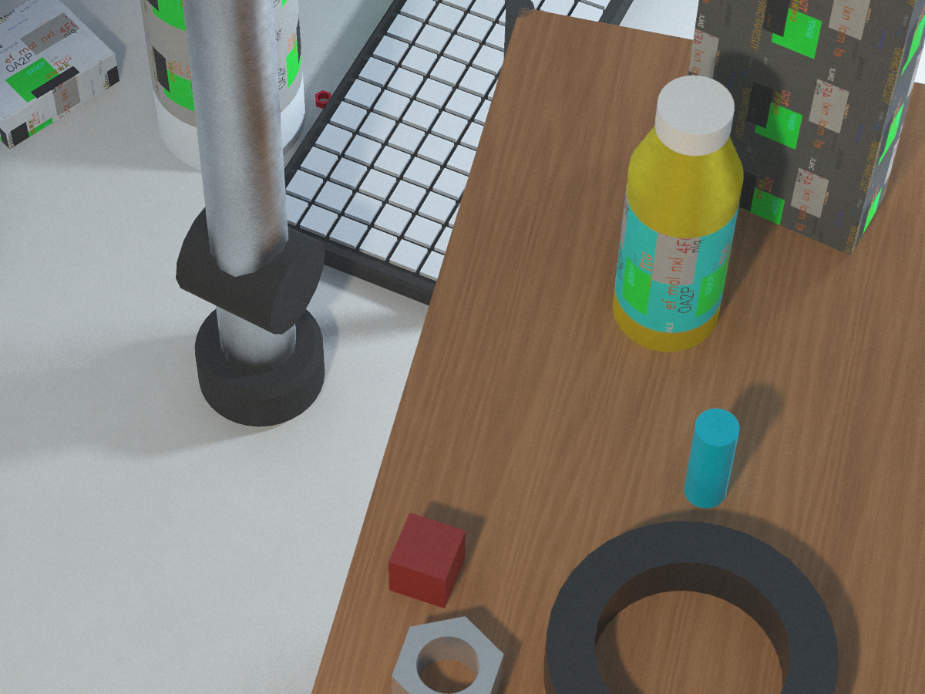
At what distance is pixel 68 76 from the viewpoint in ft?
4.62

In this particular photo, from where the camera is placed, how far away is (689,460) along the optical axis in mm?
976

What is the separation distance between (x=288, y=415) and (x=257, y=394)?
0.03 meters

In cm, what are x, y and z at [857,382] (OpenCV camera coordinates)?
(17.0, 1.5, 102.7)

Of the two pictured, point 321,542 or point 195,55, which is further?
point 321,542

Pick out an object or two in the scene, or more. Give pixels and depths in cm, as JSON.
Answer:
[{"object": "cube", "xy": [426, 560], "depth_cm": 94.9}, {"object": "nut", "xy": [322, 96], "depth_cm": 143.5}]

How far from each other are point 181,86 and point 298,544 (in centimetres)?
27.3

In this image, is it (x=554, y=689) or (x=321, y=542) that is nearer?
(x=554, y=689)

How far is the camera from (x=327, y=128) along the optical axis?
1403 millimetres

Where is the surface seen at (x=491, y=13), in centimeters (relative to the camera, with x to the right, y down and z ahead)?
(1.8, -20.3, 145.4)

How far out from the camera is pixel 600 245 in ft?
3.50

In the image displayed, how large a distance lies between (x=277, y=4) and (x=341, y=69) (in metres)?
0.15

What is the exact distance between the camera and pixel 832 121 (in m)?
1.00

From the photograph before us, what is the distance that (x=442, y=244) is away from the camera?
1.36m

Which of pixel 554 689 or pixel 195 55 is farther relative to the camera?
pixel 195 55

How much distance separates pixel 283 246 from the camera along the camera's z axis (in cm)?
121.0

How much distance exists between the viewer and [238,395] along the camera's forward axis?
128.1 centimetres

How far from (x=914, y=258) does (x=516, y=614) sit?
254 mm
